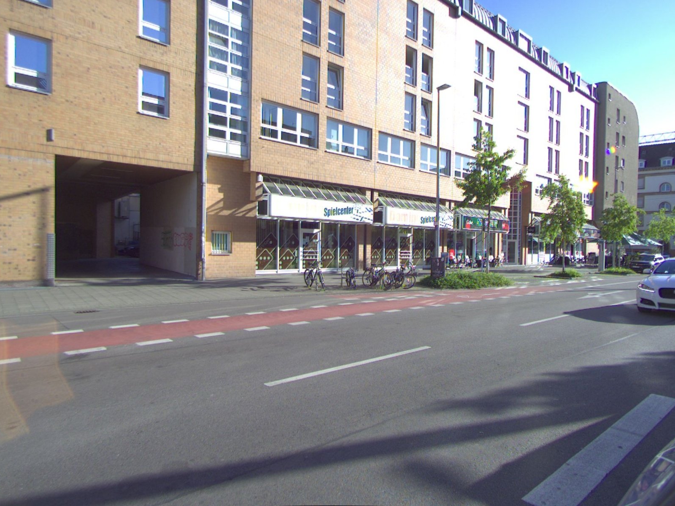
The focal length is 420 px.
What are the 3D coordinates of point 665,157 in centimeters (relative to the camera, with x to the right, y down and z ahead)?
(5546, -1547, 7126)

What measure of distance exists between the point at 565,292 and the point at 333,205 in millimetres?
10954

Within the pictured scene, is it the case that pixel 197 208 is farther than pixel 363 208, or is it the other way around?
pixel 363 208

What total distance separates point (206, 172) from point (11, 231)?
23.2 feet

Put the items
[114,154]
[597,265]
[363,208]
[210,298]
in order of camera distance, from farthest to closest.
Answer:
[597,265]
[363,208]
[114,154]
[210,298]

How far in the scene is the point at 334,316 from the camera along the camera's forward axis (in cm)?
951

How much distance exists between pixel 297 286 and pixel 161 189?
9.31 metres

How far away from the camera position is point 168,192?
20.0 metres

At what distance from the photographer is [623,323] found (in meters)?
8.98

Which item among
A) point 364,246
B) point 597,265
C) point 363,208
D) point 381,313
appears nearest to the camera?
point 381,313

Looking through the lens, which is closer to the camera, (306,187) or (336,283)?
(336,283)

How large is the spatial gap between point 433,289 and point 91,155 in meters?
13.8

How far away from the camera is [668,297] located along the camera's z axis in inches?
404

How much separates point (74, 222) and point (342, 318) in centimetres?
2359

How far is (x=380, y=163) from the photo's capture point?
24.2m

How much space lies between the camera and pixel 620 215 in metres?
33.2

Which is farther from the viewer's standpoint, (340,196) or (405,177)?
(405,177)

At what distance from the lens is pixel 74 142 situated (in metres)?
14.3

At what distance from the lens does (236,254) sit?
19.2 metres

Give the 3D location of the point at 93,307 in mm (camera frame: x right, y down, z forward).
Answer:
(-6269, 1346, 10710)

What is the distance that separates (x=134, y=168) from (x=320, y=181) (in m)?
9.15

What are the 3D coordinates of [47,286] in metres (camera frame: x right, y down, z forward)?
(-9.64, 1.05, 13.80)

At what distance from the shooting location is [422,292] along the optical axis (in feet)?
50.7
